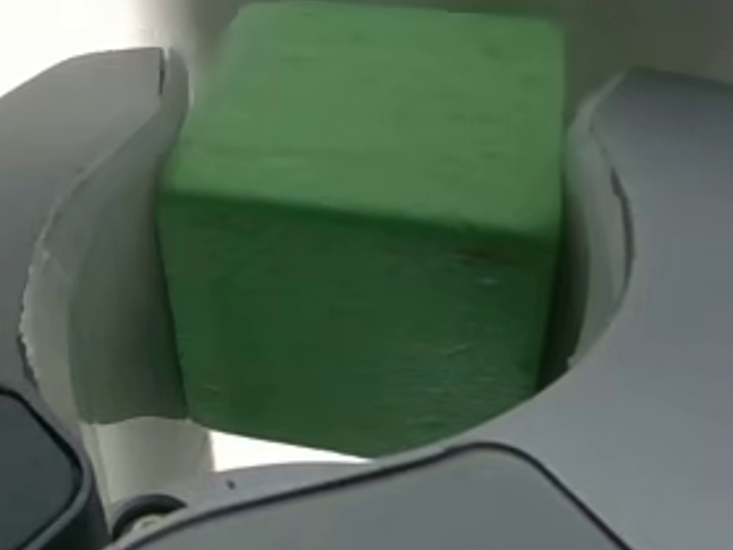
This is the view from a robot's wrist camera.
(1) What's the camera's distance to the green cube at (367, 221)? Roughly is fine. Answer in a sentence.
Solution: It's roughly 10 cm from the lens.
(2) Point (535, 446) is how far from the camera? Roughly is fine. Answer in a sentence.
Solution: That's 7 cm.
(3) Give the depth of point (386, 234) relative to the camera. Roughly is fine. Tell me briefly.
Solution: Somewhere near 10 cm.
